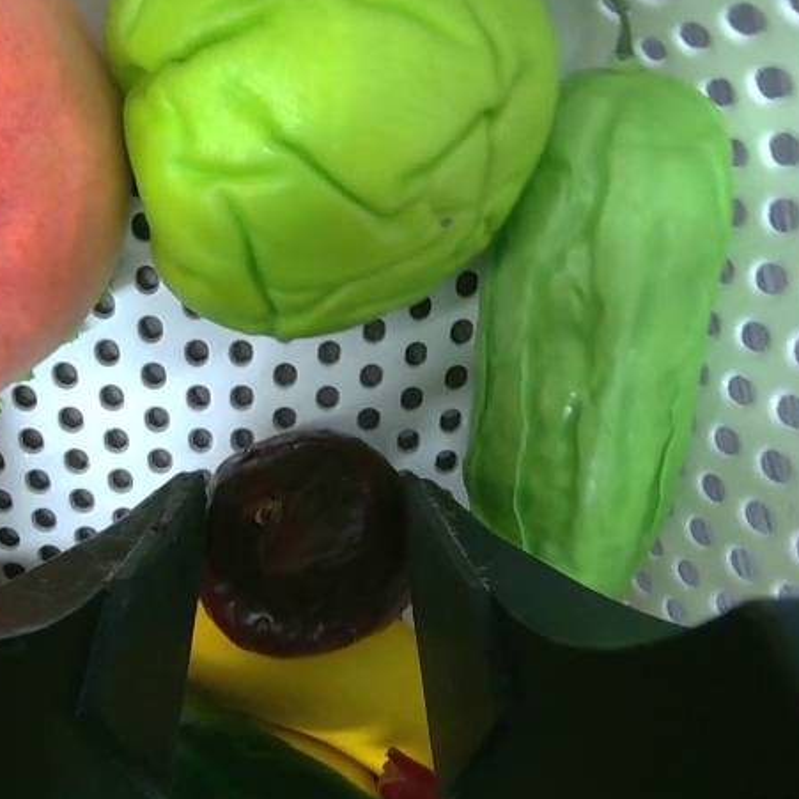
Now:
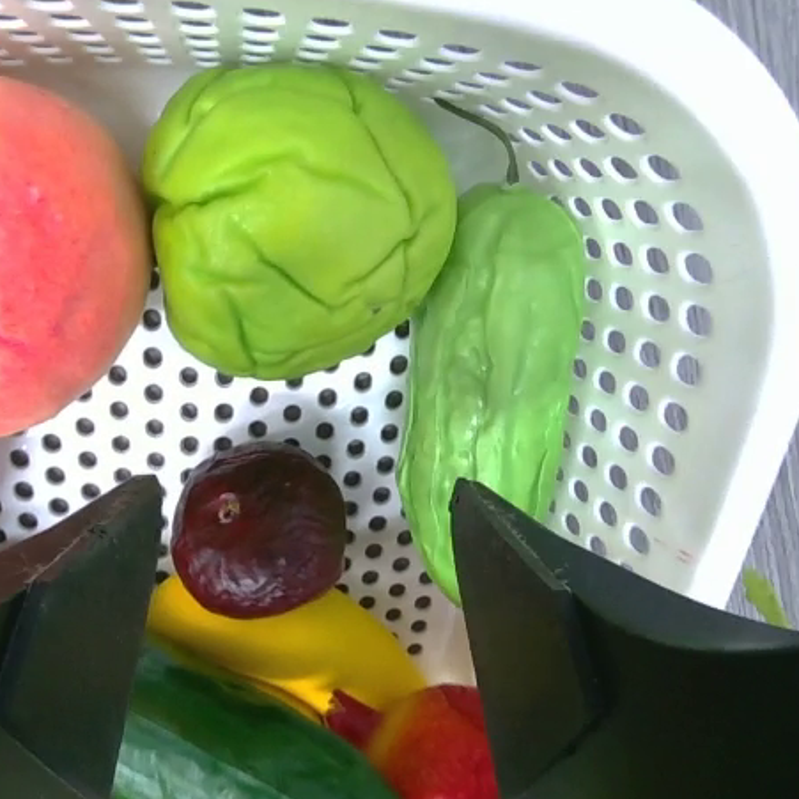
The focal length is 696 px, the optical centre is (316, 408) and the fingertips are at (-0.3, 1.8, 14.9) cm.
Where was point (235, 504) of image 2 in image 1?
[276, 505]
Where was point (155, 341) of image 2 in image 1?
[152, 307]
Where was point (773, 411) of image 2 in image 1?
out of view
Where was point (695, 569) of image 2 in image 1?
out of view
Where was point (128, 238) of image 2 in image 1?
[83, 120]
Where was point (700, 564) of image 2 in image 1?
out of view
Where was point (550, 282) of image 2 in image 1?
[686, 186]
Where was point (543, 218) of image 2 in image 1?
[673, 100]
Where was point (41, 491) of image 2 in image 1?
[22, 500]
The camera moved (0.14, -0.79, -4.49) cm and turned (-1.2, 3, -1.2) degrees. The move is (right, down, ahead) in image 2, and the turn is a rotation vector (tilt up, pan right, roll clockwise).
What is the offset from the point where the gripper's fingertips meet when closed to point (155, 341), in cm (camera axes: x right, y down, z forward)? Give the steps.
Match in image 1: (152, 307)
Lens distortion: small
Without the rotation = (152, 307) rotated by (1.2, -3, 1.2) degrees = (115, 287)
Disparity in y = 287 - 341 = -54 px
Pixels from centre = 287 - 408 = -121 px
Depth = (focal length · move down - pixels from centre · move ahead) / disparity = (696 · (-0.79) - (-121) · (-4.49)) / (-54) = (-549.84 - 543.29) / (-54) = -1093.13 / (-54) = 20.2 cm
Right of the camera = (x - centre x) · depth / focal length = (155 - 316) · 20.2 / 696 = -4.7 cm
Down from the camera = (y - centre y) · depth / focal length = (341 - 408) · 20.2 / 696 = -1.9 cm
Offset = (right, down, depth) - fingertips = (-4.7, -1.9, 20.2) - (-0.3, 1.8, 14.9) = (-4.4, -3.7, 5.3) cm
Between the fingers? no
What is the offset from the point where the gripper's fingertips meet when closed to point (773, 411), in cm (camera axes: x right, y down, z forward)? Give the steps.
Match in image 1: out of view, so can't triangulate
Estimated depth ≈ 13.6 cm
Right of the camera = (x - centre x) · depth / focal length = (773 - 316) · 13.6 / 696 = 8.9 cm
Down from the camera = (y - centre y) · depth / focal length = (411 - 408) · 13.6 / 696 = 0.1 cm
Offset = (right, down, depth) - fingertips = (8.9, 0.1, 13.6) - (-0.3, 1.8, 14.9) = (9.2, -1.7, -1.3) cm
Between the fingers? no
